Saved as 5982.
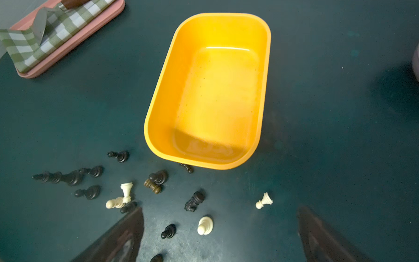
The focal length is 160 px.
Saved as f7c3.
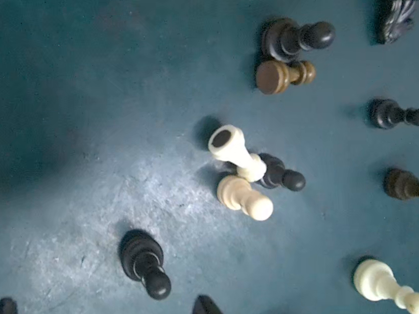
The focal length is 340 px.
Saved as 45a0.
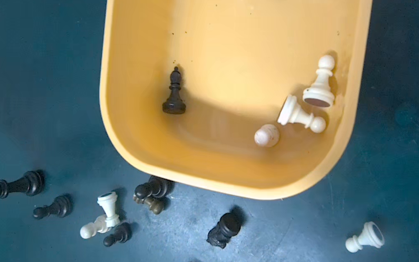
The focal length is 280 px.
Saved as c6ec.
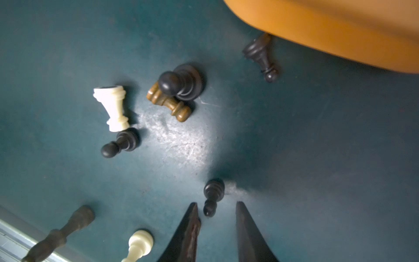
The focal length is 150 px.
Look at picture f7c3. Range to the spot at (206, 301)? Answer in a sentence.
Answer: The spot at (206, 301) appears at a camera distance of 9.8 cm.
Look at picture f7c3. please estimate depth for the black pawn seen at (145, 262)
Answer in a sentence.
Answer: From where the picture was taken, the black pawn seen at (145, 262) is about 15.8 cm away.
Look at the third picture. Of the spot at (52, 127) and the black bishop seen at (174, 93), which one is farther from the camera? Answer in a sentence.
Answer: Ranking the black bishop seen at (174, 93) and the spot at (52, 127) by depth, the farther comes out as the spot at (52, 127).
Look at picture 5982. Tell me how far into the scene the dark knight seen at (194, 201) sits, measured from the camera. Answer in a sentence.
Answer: The dark knight seen at (194, 201) lies at roughly 24.3 cm from the camera.
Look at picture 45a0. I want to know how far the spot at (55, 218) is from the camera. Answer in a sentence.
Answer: The range from the camera to the spot at (55, 218) is 31.7 cm.
